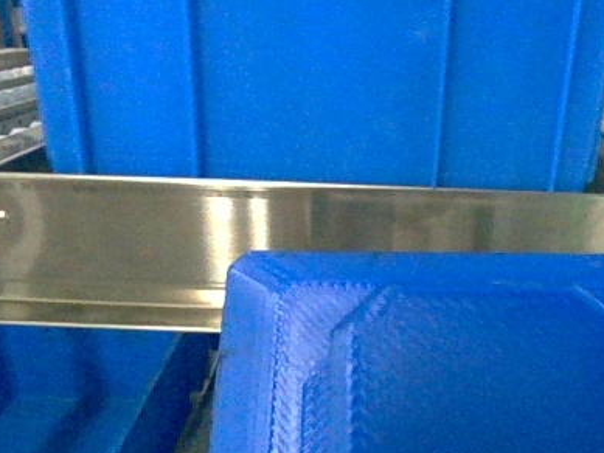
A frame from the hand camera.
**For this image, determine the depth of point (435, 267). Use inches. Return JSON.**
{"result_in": 2.6}

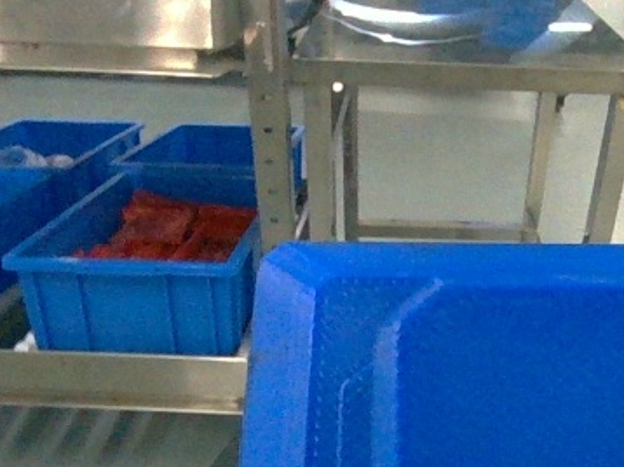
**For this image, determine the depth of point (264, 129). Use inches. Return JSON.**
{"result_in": 40.9}

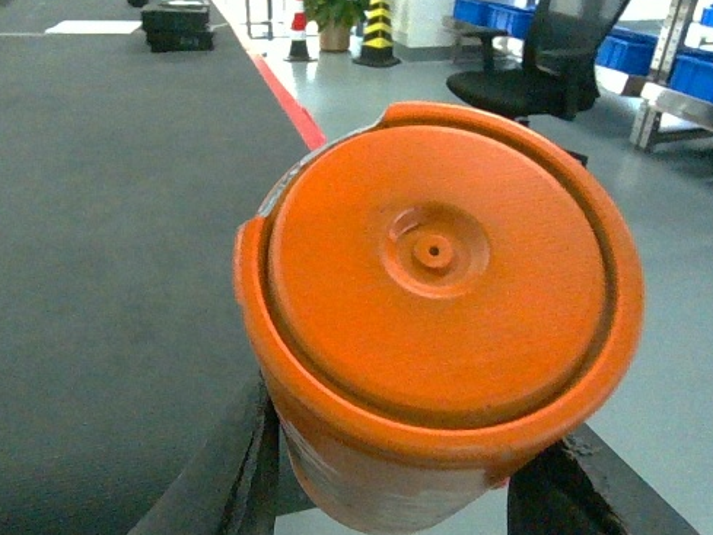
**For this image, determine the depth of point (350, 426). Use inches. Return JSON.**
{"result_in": 2.4}

